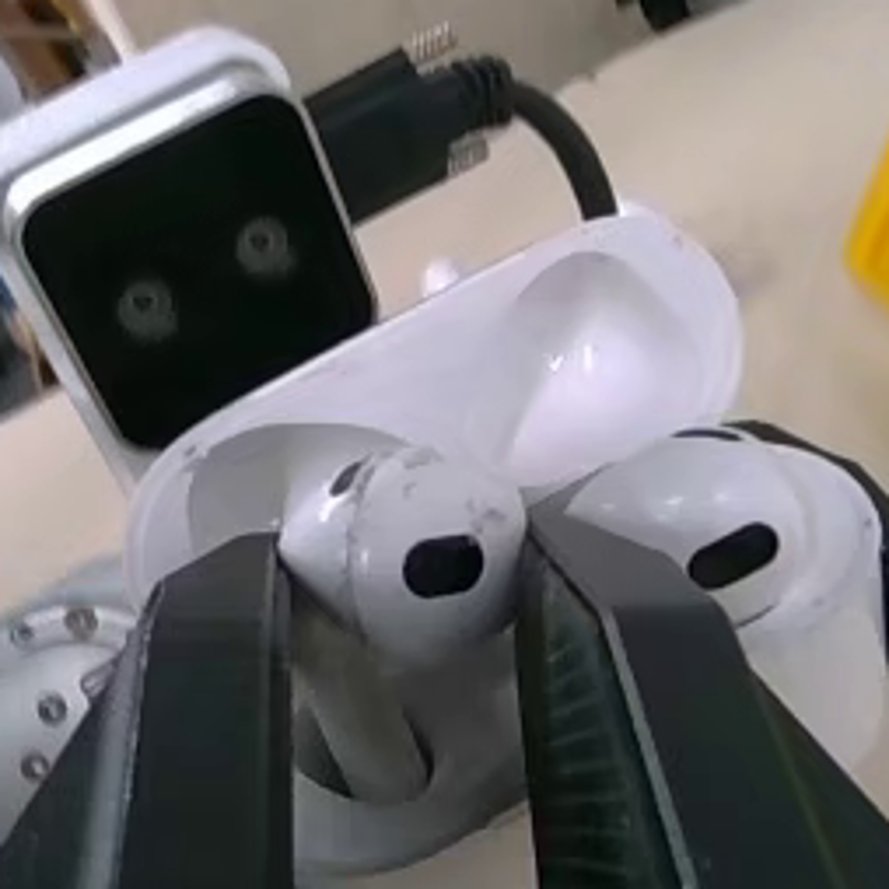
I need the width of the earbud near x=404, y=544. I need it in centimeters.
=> 1.5 cm
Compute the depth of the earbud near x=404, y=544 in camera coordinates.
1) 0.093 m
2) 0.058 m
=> 1) 0.093 m
